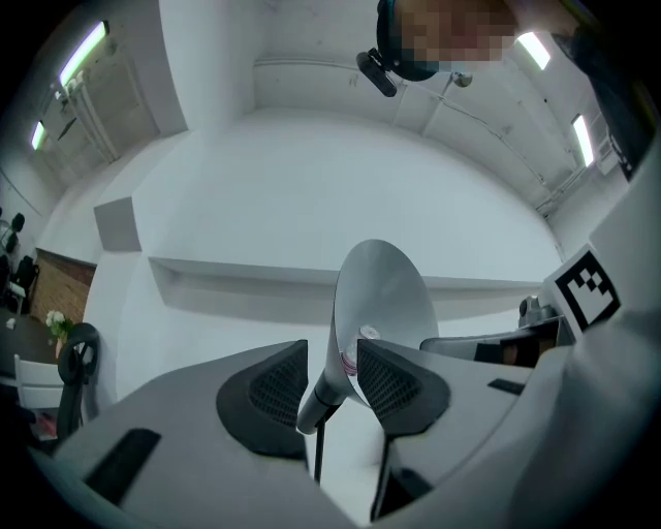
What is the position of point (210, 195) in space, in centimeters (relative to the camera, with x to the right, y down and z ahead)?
(-51.1, -28.5, 52.8)

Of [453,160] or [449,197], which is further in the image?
[453,160]

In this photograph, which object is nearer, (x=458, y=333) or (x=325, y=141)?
(x=458, y=333)

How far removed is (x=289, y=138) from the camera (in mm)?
786

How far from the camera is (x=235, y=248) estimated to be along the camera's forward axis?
44.8 centimetres

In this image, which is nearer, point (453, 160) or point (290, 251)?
point (290, 251)

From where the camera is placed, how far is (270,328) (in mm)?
514

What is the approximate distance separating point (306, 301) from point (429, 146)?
1.733 meters

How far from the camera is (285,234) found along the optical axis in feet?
1.616

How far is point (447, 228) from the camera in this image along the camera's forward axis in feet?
2.069

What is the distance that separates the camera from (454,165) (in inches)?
41.79

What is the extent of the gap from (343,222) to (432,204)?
52.0 centimetres

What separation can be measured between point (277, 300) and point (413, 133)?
193.9cm

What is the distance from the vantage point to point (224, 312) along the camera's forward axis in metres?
0.508

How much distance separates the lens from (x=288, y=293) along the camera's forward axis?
0.578 meters

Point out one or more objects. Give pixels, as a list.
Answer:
- shade [377, 299]

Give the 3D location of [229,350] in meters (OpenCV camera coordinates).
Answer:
(-0.362, 0.310, 0.453)

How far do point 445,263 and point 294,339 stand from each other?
0.638 metres
